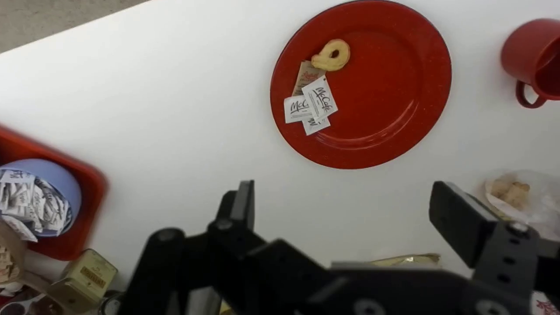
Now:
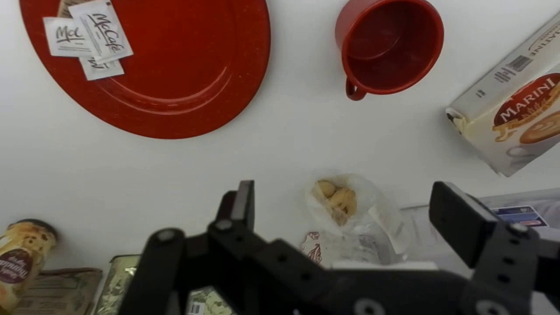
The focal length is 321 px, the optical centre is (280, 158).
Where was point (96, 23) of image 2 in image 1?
[317, 94]
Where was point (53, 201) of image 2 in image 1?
[266, 233]
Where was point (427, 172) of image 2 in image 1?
out of view
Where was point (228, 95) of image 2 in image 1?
[413, 125]
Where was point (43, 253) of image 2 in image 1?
hidden
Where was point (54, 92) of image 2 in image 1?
[278, 149]
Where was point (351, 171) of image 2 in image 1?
[519, 168]
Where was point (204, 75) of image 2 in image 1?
[391, 113]
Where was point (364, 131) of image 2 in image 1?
[530, 130]
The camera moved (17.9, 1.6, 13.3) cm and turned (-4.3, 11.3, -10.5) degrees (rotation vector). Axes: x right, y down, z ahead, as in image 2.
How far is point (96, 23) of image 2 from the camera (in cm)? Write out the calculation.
Same point in image 1: (317, 94)
Lens distortion: small
Without the rotation = (317, 94) rotated by (4.3, -11.3, 10.5) degrees = (267, 71)
Shift in x = 267 - 96 = 171 px
Pixels from centre = 267 - 280 = -13 px
Depth = (focal length * move right - pixels from centre * move ahead) / shift = (321 * 17.9 - (-13) * 13.3) / 171 = (5745.9 - (-172.9)) / 171 = 5918.8 / 171 = 34.6 cm
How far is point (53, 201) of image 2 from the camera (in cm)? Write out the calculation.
Same point in image 1: (266, 233)
Lens distortion: small
Without the rotation = (266, 233) rotated by (4.3, -11.3, 10.5) degrees = (190, 200)
Shift in x = 190 - 53 = 137 px
Pixels from centre = 190 - 280 = -90 px
Depth = (focal length * move right - pixels from centre * move ahead) / shift = (321 * 17.9 - (-90) * 13.3) / 137 = (5745.9 - (-1197)) / 137 = 6942.9 / 137 = 50.7 cm
